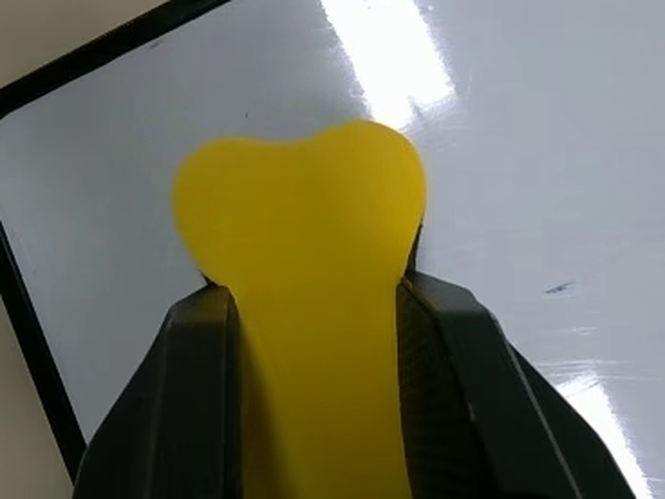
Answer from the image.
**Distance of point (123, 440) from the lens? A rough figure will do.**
0.07 m

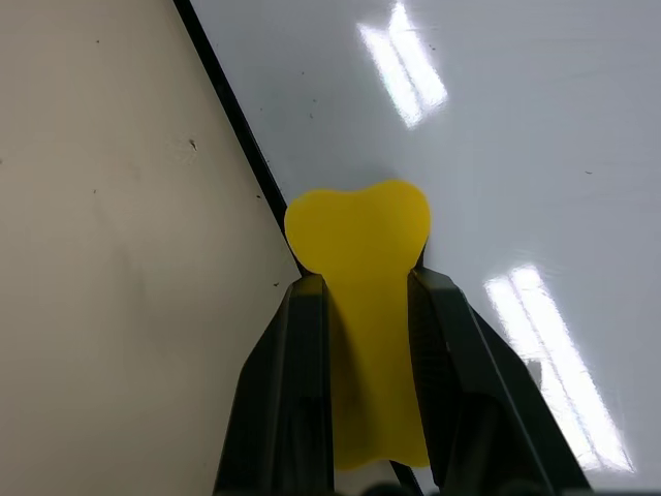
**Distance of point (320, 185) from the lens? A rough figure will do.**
0.11 m

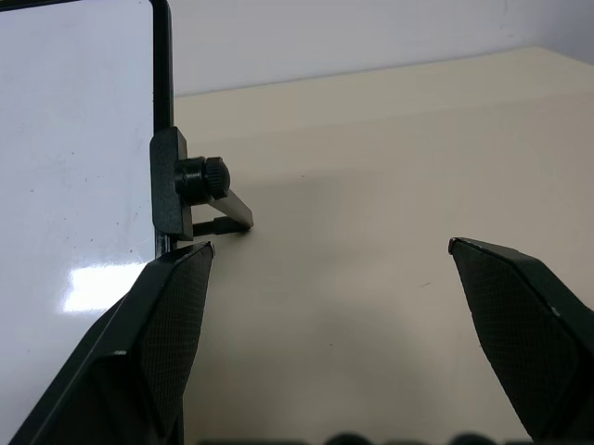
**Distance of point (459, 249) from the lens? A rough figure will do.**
0.10 m

